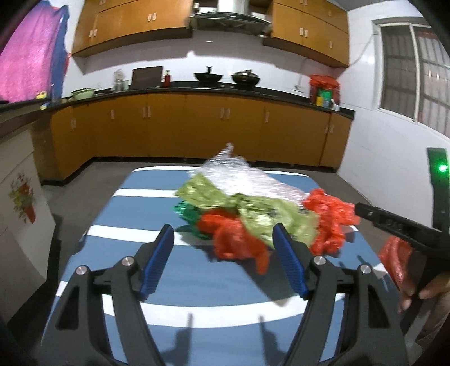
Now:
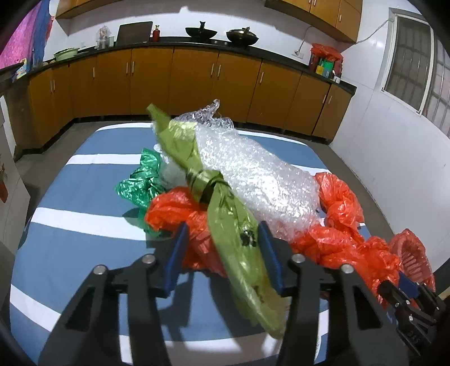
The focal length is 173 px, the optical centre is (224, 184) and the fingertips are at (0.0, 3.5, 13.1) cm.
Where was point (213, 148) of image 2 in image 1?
[233, 183]
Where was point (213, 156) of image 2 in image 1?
[234, 189]
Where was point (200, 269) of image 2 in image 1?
[233, 259]
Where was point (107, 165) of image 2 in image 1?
[152, 197]
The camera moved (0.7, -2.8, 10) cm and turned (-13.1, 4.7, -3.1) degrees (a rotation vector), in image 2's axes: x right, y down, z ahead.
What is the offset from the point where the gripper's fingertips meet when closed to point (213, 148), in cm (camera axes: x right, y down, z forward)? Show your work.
Match in image 1: (233, 183)
Lens distortion: small
Corrected for the turn = (233, 183) rotated by (13.1, -4.7, 3.1) degrees = (220, 143)
Parallax in x = 220 - 213 = 7 px, too small to triangulate
Estimated depth ~ 15.8 cm
Right of the camera = (x - centre x) * depth / focal length = (213 - 224) * 15.8 / 173 = -1.0 cm
Down from the camera = (y - centre y) * depth / focal length = (148 - 184) * 15.8 / 173 = -3.3 cm
From the fingertips = (right, down, depth) - fingertips = (-1.0, -3.3, 15.8) - (0.0, 3.5, 13.1) = (-1.0, -6.8, 2.7) cm
Would closing now pinch that exact spot? no
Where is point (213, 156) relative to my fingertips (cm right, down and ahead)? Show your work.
Match in image 1: (234, 189)
Lens distortion: small
Corrected for the turn = (234, 189) rotated by (13.1, -4.7, 3.1) degrees = (221, 149)
Parallax in x = 221 - 213 = 8 px, too small to triangulate
Estimated depth ~ 15.2 cm
Right of the camera = (x - centre x) * depth / focal length = (213 - 224) * 15.2 / 173 = -1.0 cm
Down from the camera = (y - centre y) * depth / focal length = (156 - 184) * 15.2 / 173 = -2.5 cm
From the fingertips = (right, down, depth) - fingertips = (-1.0, -2.5, 15.2) - (0.0, 3.5, 13.1) = (-1.0, -6.0, 2.1) cm
Would closing now pinch that exact spot? no
